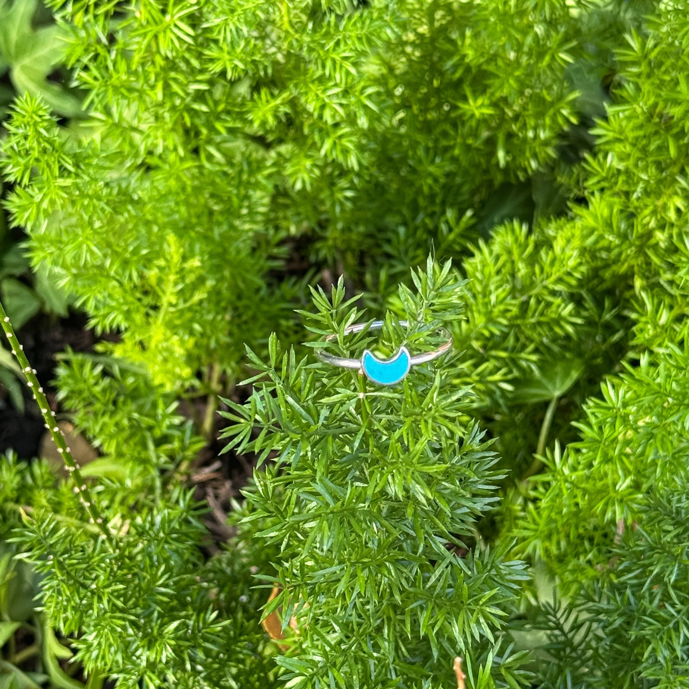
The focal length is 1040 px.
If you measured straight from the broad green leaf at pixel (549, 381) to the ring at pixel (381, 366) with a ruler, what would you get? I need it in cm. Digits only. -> 10.0
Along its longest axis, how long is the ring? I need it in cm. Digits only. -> 1.7
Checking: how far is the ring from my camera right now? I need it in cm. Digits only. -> 13.6
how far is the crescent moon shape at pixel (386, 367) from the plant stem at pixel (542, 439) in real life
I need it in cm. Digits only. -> 10.6
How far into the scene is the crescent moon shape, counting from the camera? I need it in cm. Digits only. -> 13.6
